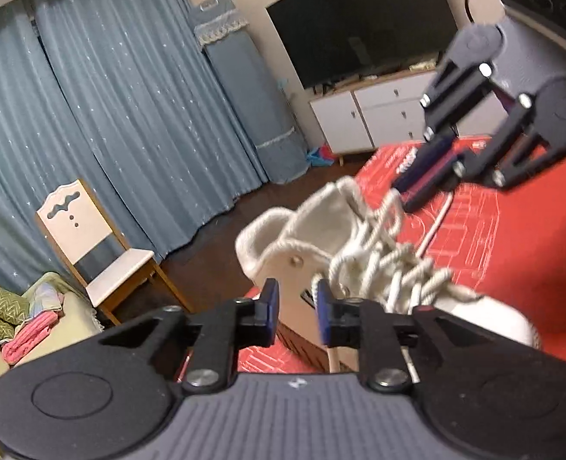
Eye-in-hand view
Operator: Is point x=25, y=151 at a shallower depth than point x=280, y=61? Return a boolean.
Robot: True
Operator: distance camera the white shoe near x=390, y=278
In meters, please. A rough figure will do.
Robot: 0.2
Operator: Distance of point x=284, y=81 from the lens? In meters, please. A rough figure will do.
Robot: 2.5
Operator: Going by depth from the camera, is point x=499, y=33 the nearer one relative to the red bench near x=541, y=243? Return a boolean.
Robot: True
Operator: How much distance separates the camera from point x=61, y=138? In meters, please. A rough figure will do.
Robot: 1.8
